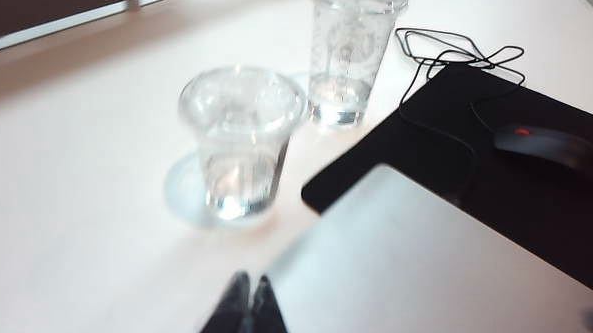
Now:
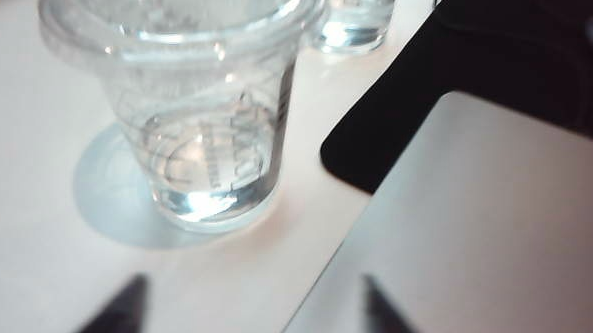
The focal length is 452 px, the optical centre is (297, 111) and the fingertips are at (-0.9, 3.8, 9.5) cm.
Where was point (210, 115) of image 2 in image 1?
[243, 160]
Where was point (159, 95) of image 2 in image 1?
[221, 148]
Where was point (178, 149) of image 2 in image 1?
[224, 175]
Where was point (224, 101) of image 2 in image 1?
[251, 154]
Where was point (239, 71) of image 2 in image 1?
[260, 145]
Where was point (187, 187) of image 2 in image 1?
[225, 196]
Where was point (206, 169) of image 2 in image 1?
[237, 189]
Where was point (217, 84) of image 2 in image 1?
[250, 150]
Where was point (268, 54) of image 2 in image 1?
[275, 138]
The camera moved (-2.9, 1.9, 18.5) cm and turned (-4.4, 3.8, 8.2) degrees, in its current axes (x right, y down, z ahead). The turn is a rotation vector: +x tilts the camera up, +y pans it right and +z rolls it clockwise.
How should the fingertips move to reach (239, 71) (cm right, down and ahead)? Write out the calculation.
Same point in image 1: (260, 145)
Lens distortion: small
With the camera's turn undone = (260, 145) rotated by (4.4, -3.8, -8.2) degrees = (233, 118)
Parallax in y = 118 - 71 = 47 px
Pixels from centre = 118 - 111 = 7 px
Depth = (focal length * move down - pixels from centre * move ahead) / parallax = (452 * 1.9 - 7 * 18.5) / 47 = (858.8 - 129.5) / 47 = 729.3 / 47 = 15.5 cm
Right of the camera = (x - centre x) * depth / focal length = (239 - 297) * 15.5 / 452 = -2.0 cm
Down from the camera = (y - centre y) * depth / focal length = (71 - 111) * 15.5 / 452 = -1.4 cm
Offset = (right, down, depth) - fingertips = (-2.0, -1.4, 15.5) - (-0.9, 3.8, 9.5) = (-1.1, -5.2, 6.0) cm
If I closed now, would that point be between the fingertips? no
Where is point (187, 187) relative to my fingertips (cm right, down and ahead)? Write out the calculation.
Same point in image 1: (225, 196)
Lens distortion: small, but the point shifts too little to triangulate reliably
Depth by eye: about 18.3 cm
Right of the camera = (x - centre x) * depth / focal length = (187 - 297) * 18.3 / 452 = -4.5 cm
Down from the camera = (y - centre y) * depth / focal length = (187 - 111) * 18.3 / 452 = 3.1 cm
Offset = (right, down, depth) - fingertips = (-4.5, 3.1, 18.3) - (-0.9, 3.8, 9.5) = (-3.6, -0.7, 8.8) cm
If I closed now, would that point be between the fingertips? no
